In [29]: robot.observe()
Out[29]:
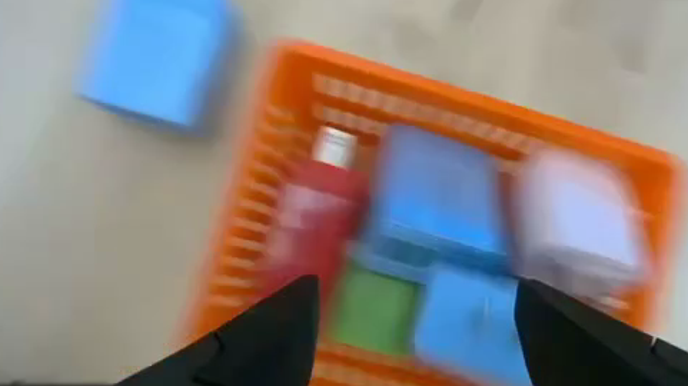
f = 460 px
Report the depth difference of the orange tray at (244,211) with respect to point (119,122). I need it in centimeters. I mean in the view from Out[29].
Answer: -4.8
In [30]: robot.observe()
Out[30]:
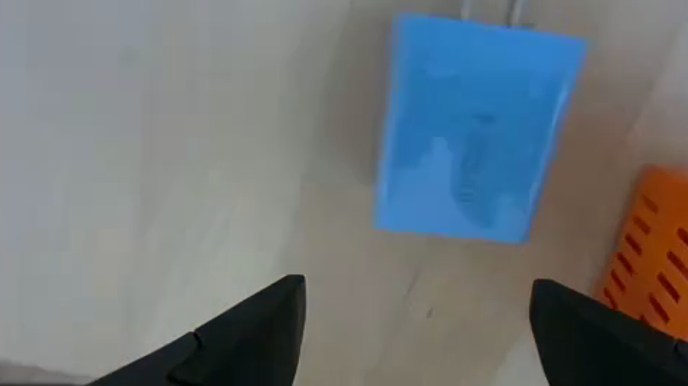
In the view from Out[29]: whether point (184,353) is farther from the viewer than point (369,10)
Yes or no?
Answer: No
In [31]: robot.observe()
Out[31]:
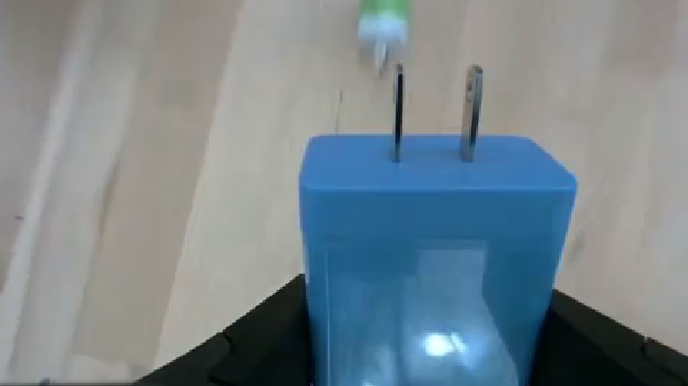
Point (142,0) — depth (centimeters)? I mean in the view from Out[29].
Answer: 18.6
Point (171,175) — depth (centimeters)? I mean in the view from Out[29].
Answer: 20.7
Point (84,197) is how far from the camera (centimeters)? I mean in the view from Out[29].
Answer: 20.4
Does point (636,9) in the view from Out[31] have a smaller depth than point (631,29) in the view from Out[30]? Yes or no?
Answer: No
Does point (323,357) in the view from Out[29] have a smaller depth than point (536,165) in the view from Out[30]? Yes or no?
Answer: No
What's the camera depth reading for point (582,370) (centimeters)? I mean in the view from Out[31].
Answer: 7.1
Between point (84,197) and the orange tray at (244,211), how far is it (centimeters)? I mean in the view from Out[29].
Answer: 8.8
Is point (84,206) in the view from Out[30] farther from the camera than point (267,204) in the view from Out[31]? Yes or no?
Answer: No
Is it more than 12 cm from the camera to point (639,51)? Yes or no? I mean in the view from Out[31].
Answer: Yes
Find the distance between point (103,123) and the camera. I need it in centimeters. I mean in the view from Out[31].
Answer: 28.8
